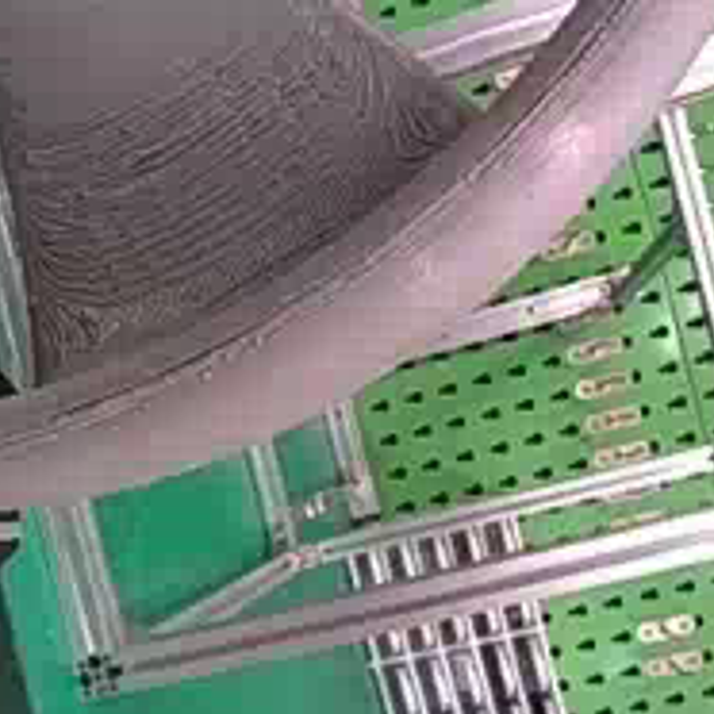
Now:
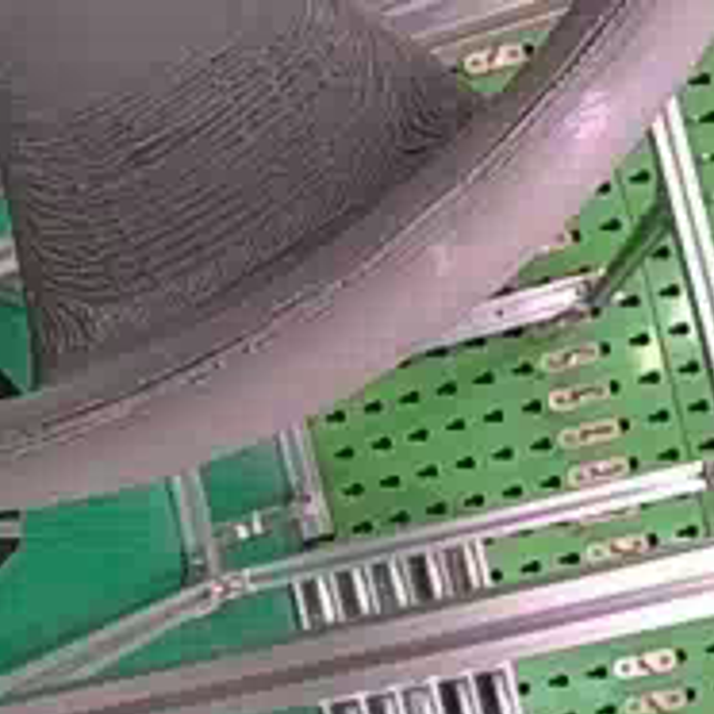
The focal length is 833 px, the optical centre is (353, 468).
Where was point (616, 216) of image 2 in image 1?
[637, 220]
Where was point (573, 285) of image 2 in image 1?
[598, 284]
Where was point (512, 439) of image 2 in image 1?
[542, 425]
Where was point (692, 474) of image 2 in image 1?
[706, 456]
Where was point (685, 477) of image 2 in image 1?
[699, 459]
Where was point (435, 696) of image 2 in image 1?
[476, 657]
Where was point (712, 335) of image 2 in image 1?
out of view
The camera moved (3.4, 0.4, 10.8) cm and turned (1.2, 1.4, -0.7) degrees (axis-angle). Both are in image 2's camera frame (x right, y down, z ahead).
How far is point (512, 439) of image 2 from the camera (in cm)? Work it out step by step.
Match in image 1: (542, 425)
Lens distortion: small
Without the rotation = (542, 425) rotated by (-1.2, -1.4, 0.7) degrees = (521, 445)
Shift in x = 521 − 512 = 9 px, too small to triangulate
Depth by eye ≈ 107.3 cm
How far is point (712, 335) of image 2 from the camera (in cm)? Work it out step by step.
Match in image 1: out of view, so can't triangulate
Depth by eye ≈ 60.5 cm
